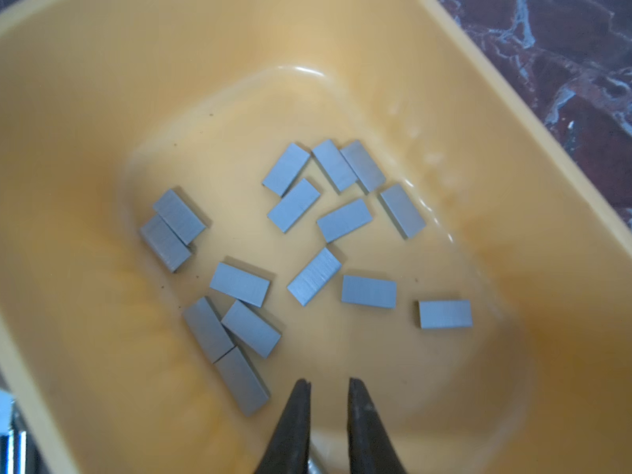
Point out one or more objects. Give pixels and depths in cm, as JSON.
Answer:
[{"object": "staples", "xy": [314, 276], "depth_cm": 13.7}, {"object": "yellow tub", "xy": [59, 123], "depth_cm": 11.1}]

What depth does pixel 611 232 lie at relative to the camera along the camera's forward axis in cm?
8.3

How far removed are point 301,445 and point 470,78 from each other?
12.2cm

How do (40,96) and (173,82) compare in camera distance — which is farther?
(173,82)

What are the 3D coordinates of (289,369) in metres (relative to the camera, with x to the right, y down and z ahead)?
(-0.013, 0.060, 0.129)

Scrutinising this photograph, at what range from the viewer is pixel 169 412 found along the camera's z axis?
0.10 metres

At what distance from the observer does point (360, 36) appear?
0.13 meters

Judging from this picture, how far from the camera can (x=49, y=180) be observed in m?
0.11

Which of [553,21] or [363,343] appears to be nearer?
[363,343]

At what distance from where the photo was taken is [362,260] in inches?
5.53

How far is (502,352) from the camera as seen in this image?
0.13 meters

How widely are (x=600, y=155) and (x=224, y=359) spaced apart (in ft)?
0.80

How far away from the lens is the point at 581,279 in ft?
0.32

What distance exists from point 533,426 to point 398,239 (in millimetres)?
102

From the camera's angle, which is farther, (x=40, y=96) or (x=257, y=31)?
(x=257, y=31)

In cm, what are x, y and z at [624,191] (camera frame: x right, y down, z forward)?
(18.8, -2.6, 15.5)

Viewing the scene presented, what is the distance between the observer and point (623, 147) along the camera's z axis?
16.1cm

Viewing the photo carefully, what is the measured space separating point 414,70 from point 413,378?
13.3 cm
